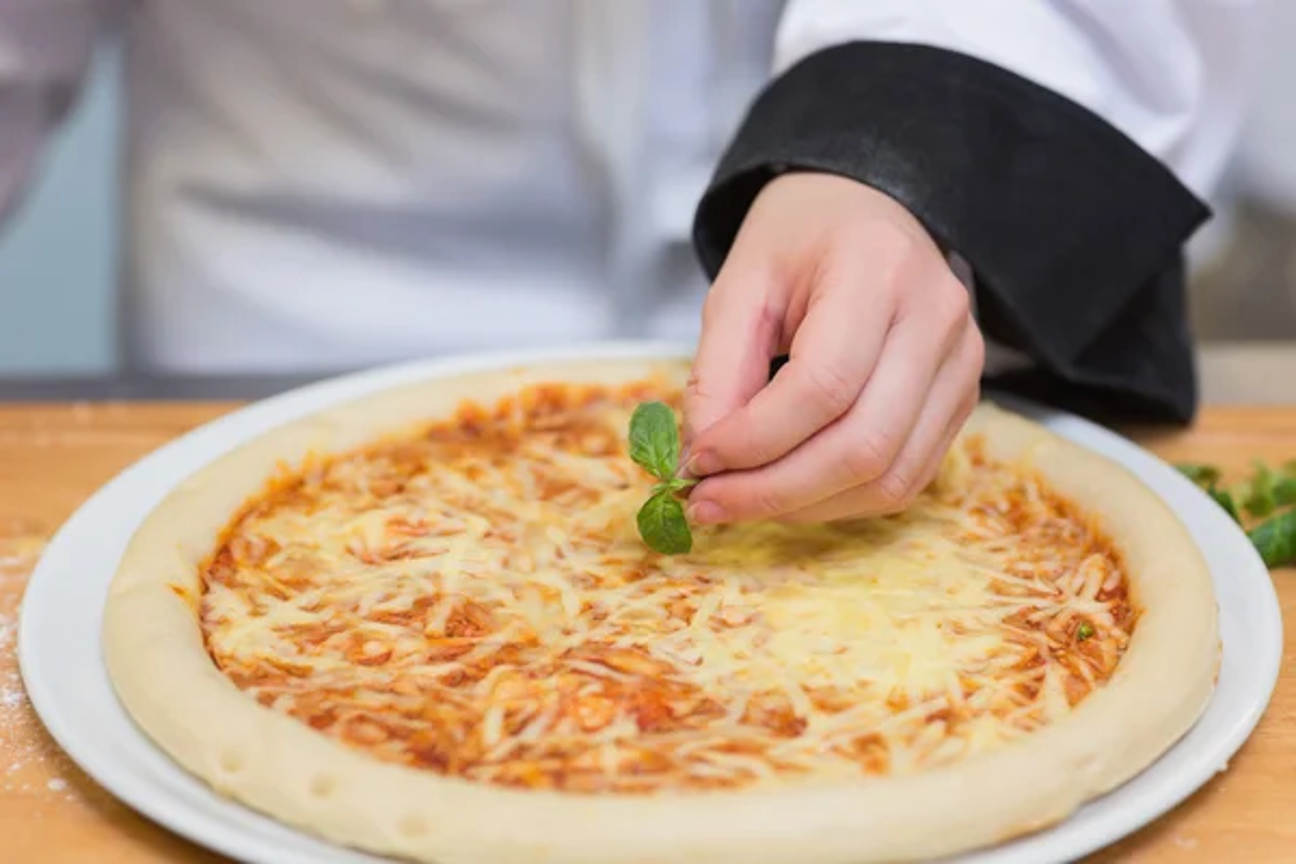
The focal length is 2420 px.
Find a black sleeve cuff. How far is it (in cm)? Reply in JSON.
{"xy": [996, 210], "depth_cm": 74.6}
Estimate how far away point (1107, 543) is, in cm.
69.9
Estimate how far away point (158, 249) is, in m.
0.96
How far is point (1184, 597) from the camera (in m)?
0.65
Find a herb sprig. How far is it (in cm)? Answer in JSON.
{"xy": [668, 474], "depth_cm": 67.3}
